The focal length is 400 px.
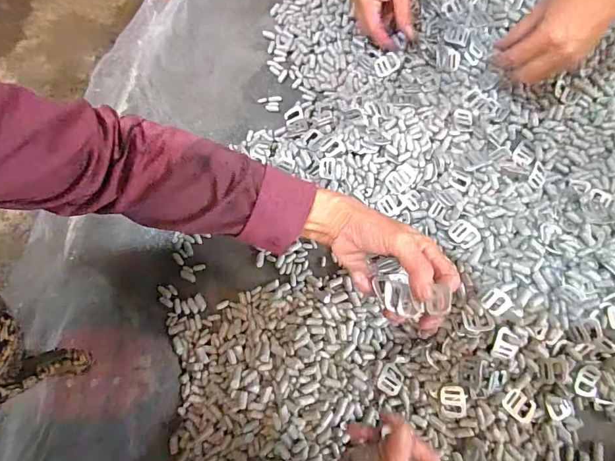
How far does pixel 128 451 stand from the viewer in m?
0.428

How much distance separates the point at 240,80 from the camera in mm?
584

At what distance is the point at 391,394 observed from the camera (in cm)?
43.0

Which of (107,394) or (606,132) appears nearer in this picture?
(107,394)

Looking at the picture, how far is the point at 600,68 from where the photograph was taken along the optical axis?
0.524 m

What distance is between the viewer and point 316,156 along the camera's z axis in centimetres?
49.2

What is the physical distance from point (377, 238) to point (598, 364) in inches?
11.50

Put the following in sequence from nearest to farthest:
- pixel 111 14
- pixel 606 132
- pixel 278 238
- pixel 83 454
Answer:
pixel 278 238, pixel 83 454, pixel 606 132, pixel 111 14

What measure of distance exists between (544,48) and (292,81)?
314 mm

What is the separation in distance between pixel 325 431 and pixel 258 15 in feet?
1.870

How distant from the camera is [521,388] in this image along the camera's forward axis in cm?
41.5

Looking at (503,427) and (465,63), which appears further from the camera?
(465,63)

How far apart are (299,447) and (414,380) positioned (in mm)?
142

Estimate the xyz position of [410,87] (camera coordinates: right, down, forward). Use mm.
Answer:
(136, -188, 527)

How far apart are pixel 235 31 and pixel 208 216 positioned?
0.372 metres

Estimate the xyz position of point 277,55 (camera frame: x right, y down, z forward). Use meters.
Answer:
(-0.043, -0.251, 0.587)

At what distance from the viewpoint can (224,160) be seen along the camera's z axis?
0.340 metres

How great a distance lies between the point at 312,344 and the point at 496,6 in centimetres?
53.0

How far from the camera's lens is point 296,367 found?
435 mm

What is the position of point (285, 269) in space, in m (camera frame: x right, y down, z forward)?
(-0.026, 0.049, 0.497)

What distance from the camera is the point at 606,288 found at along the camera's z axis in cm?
40.7

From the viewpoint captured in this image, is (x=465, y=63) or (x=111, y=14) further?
(x=111, y=14)

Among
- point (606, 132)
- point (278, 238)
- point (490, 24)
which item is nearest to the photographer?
point (278, 238)
